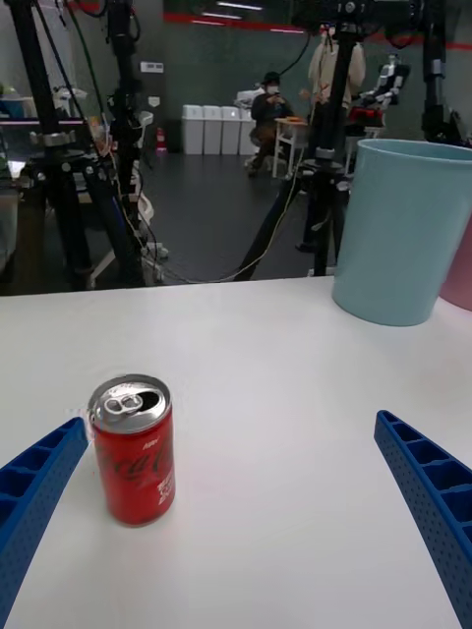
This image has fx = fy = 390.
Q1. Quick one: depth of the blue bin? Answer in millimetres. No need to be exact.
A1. 469mm

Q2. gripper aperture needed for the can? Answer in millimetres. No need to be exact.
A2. 51mm

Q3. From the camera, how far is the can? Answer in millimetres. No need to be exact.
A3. 234mm

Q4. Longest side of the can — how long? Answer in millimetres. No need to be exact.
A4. 110mm

